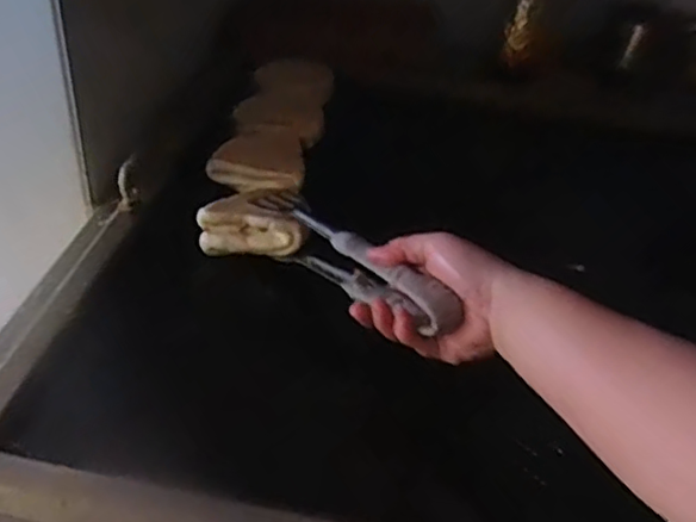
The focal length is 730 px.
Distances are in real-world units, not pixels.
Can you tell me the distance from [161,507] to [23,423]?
10.08 inches

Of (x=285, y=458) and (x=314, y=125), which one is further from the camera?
(x=314, y=125)

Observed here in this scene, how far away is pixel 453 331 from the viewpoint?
0.502 metres

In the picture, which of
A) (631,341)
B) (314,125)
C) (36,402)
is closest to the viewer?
(631,341)

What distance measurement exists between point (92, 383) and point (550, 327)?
1.378 ft

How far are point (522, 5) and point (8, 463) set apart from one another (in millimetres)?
823

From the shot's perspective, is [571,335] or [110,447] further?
[110,447]

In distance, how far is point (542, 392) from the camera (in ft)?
1.509

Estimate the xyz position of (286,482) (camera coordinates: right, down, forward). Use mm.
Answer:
(-56, 203, 668)

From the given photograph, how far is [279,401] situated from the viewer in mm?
674

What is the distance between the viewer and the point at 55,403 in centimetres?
64.8

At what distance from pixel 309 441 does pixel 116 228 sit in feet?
0.872

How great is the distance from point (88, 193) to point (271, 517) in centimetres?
40.2

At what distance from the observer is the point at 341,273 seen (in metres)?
0.623

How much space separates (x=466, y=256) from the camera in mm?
498

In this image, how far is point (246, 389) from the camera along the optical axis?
2.218 feet

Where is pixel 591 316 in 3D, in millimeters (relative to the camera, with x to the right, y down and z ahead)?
(147, 33, 440)

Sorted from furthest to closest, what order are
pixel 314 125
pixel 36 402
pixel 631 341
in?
pixel 314 125 → pixel 36 402 → pixel 631 341

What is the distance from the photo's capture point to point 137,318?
67.1 cm

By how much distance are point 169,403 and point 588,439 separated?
1.270 feet

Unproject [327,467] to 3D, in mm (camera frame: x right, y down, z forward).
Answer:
(-19, 190, 667)

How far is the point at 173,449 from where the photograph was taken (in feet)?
2.187
